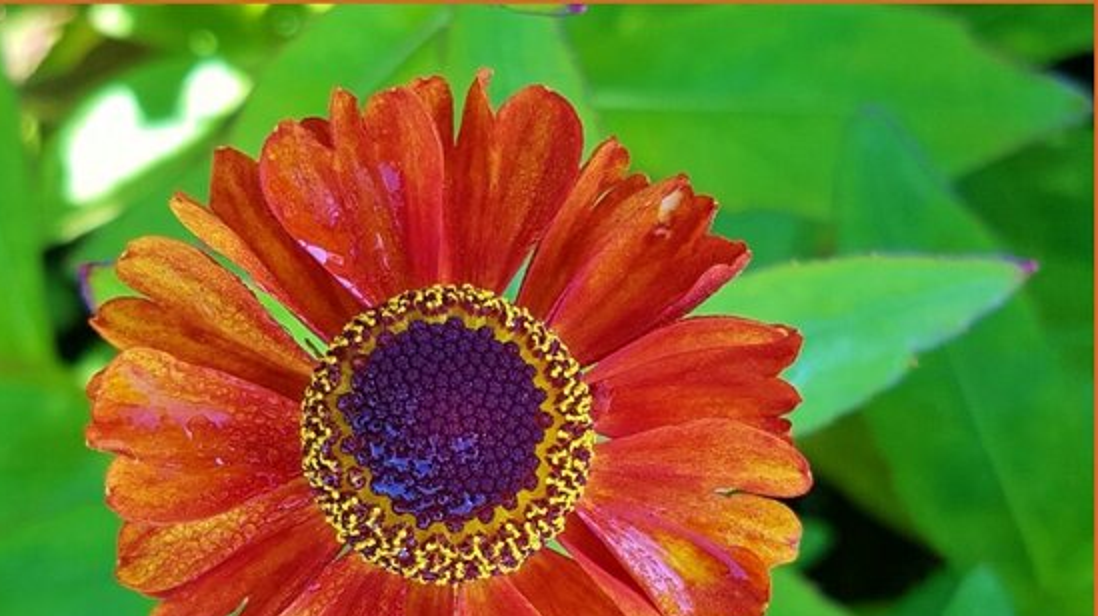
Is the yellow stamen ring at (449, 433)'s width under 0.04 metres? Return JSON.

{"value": true}

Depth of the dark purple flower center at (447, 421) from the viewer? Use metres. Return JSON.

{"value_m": 0.140}

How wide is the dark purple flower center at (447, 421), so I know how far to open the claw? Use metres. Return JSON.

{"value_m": 0.015}

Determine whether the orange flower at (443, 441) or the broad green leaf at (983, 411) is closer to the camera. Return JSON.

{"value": "orange flower"}

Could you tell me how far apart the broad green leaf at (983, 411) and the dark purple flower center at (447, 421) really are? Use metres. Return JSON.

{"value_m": 0.075}

